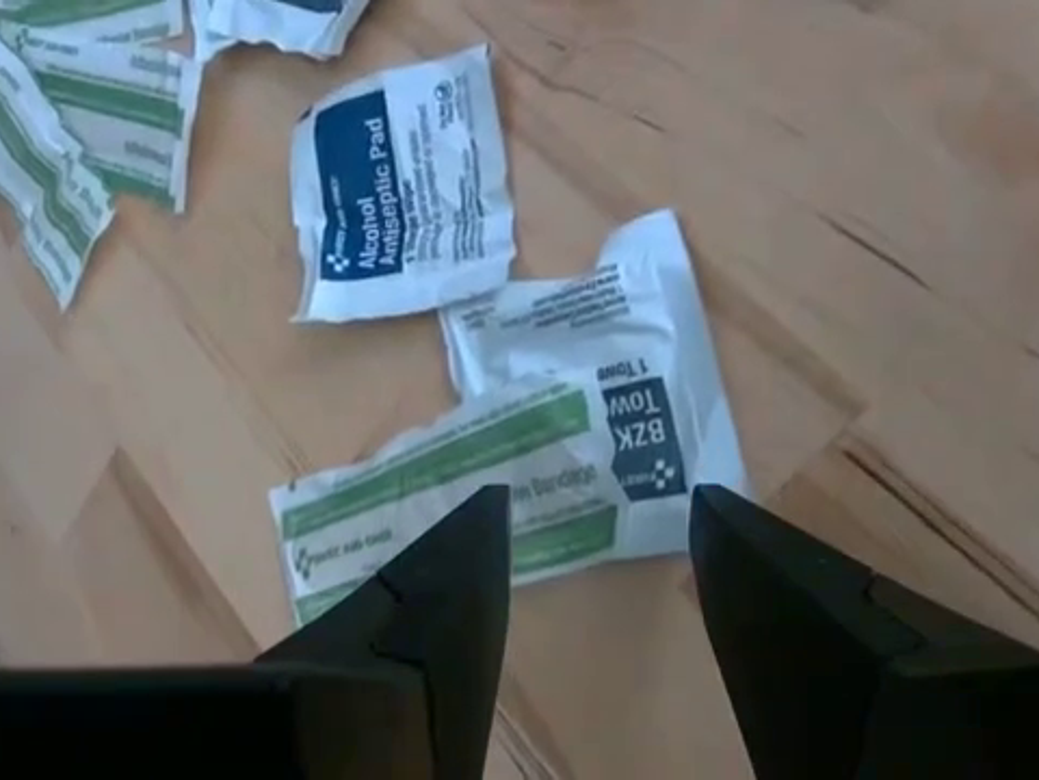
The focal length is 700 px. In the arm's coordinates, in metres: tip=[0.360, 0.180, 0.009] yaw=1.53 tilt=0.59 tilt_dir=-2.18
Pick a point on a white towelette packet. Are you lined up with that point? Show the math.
White towelette packet: at (600, 371)
Where the gripper would land: (638, 495)
Gap right in the image ≈ -0.008 m
Gap up in the image ≈ 0.021 m
Image right, in the arm's axes = (cos(yaw), sin(yaw)) = (cos(1.53), sin(1.53)) = (0.041, 0.999)
Image up, in the arm's axes = (-sin(yaw), cos(yaw)) = (-0.999, 0.041)
Move = gap right · image right + gap up · image up = -0.008 · (0.041, 0.999) + 0.021 · (-0.999, 0.041) = (-0.021, -0.007) m
New position = tip + move = (0.360, 0.180) + (-0.021, -0.007) = (0.339, 0.173) m
Distance to move = √((-0.021)² + (-0.007)²) = 0.022 m
Lined up (within 0.02 m)? 0.022 ≥ 0.02, so no
